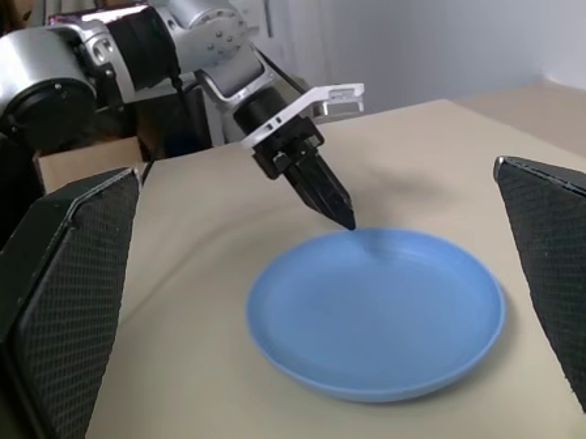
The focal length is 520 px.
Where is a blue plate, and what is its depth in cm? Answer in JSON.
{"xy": [372, 315], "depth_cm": 36.9}
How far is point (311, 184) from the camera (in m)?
0.449
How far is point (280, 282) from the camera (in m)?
0.420
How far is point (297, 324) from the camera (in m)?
0.373
